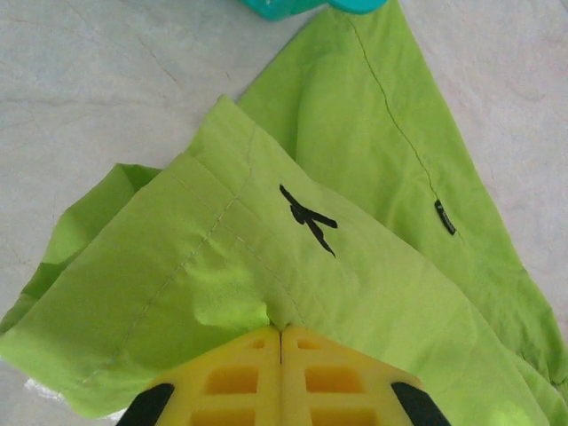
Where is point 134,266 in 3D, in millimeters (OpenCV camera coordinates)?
(-38, 14, 93)

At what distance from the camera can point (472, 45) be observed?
37.3 cm

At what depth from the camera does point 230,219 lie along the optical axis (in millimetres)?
101

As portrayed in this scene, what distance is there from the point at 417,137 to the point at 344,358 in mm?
314

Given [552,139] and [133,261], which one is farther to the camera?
[552,139]

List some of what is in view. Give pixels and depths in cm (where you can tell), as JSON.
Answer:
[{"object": "green shorts", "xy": [355, 178], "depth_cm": 31.1}, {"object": "black logo", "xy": [308, 217]}]

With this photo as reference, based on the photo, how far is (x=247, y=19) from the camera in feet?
0.893

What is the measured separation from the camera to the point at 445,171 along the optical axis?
14.03 inches

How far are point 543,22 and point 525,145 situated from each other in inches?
6.03

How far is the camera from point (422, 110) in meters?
0.343

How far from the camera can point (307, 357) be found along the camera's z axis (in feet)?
0.239

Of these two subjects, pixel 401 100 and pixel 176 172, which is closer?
pixel 176 172

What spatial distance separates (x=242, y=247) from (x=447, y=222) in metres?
0.314

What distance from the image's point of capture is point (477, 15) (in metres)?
0.375

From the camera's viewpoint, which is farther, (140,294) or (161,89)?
(161,89)

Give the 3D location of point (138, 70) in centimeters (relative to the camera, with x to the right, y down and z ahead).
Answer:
(-9.8, -10.0, 24.2)

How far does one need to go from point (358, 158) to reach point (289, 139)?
0.068 metres

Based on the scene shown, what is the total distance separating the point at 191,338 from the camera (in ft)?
0.312
